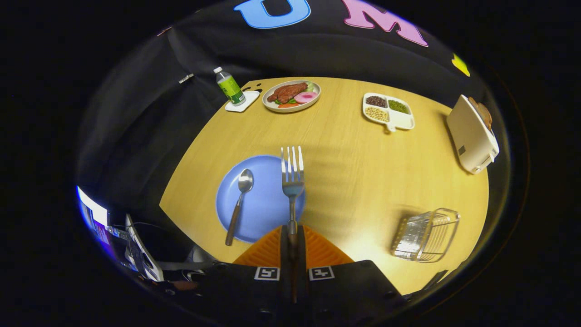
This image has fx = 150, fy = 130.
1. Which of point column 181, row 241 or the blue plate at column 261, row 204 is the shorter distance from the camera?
In the comparison between point column 181, row 241 and the blue plate at column 261, row 204, the closer to the camera is the blue plate at column 261, row 204.
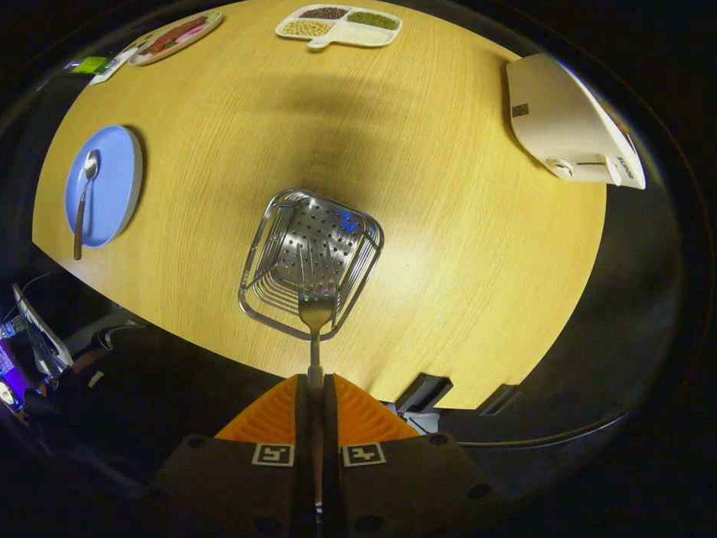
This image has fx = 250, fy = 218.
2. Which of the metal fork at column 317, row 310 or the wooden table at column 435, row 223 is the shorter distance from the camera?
In the comparison between the metal fork at column 317, row 310 and the wooden table at column 435, row 223, the closer to the camera is the metal fork.
